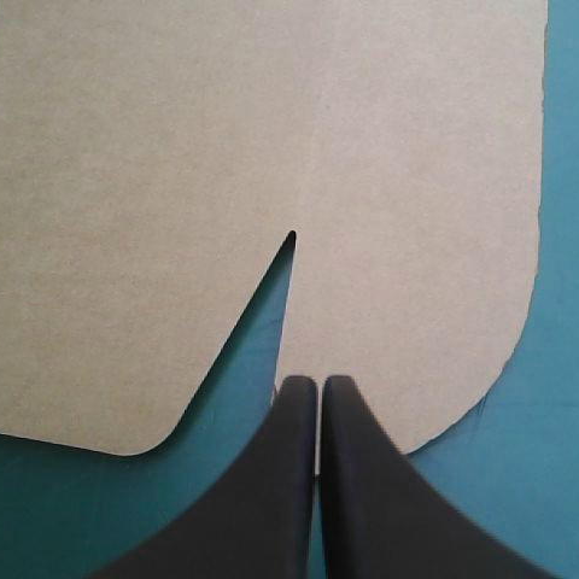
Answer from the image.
The smooth teal-green cover at pixel (x=573, y=463), relative to the gripper: left side or right side?
right

In the image seen by the wrist camera, must the arm shift upward or downward to aim at the smooth teal-green cover at pixel (x=573, y=463)?
down

Estimate the camera's range to the smooth teal-green cover at pixel (x=573, y=463). I need it in centimetres. Number only.
21.1

